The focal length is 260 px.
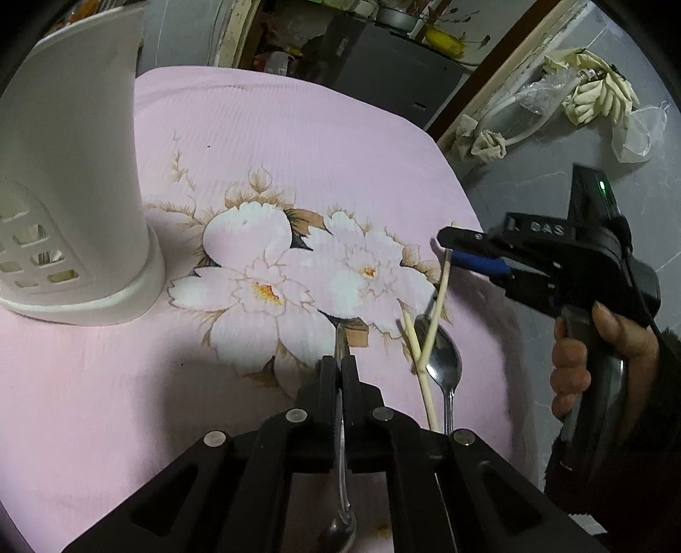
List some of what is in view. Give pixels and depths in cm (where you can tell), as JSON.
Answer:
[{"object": "pink cloth", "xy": [298, 149], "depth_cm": 19.6}, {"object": "white holder", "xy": [72, 170]}, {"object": "metal utensil", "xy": [342, 480], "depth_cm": 10.0}, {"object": "spoon", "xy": [442, 361], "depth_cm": 15.9}]

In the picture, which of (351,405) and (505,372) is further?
(505,372)

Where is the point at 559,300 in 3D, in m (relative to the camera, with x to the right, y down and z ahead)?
(0.154, 0.003, 0.132)

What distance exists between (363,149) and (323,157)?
0.059m

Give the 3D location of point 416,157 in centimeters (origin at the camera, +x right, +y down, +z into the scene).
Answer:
(10.0, -17.5, 28.6)

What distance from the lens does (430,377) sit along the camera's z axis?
149 mm

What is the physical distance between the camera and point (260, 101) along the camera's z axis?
0.668ft

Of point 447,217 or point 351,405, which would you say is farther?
point 447,217

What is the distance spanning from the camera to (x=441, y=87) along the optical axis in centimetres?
78.1

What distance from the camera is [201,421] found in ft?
0.313

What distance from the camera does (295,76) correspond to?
1.122 meters

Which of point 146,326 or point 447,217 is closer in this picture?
point 146,326

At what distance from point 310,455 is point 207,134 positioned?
0.221 meters

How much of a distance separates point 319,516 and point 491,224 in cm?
84.8

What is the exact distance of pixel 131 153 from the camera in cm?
5.5

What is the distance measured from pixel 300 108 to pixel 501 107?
1.829ft

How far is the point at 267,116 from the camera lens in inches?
7.82

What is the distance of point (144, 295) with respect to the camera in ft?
0.334
